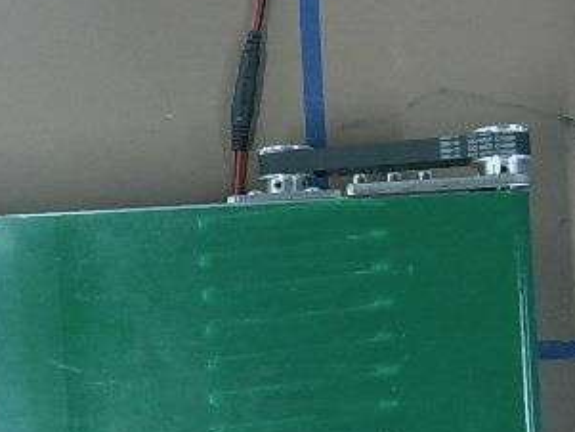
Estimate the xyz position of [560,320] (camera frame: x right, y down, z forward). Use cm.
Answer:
(13.9, 5.3, 44.2)

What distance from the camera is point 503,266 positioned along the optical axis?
37.8cm

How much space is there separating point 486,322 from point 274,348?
9.3 centimetres

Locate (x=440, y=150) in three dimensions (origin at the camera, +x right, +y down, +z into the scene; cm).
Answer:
(6.7, -2.9, 38.9)

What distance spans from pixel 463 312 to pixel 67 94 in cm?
22.7

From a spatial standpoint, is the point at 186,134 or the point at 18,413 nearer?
the point at 18,413

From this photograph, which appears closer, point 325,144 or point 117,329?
point 117,329

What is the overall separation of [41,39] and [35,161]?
0.06 m

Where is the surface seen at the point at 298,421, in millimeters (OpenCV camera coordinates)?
(5, 89, 375)

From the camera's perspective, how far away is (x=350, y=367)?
1.236 feet

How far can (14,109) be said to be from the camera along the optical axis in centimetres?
45.7

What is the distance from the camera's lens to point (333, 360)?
377 millimetres

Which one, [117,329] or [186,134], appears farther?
[186,134]

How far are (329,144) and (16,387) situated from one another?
0.626ft

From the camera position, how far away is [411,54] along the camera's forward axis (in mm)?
456

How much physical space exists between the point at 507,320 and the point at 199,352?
0.439 ft

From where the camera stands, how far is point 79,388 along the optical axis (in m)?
0.38

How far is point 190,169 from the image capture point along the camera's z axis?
453 mm

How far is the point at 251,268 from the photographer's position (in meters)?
0.38

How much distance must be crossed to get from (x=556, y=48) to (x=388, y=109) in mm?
91

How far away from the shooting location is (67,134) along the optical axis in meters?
0.46
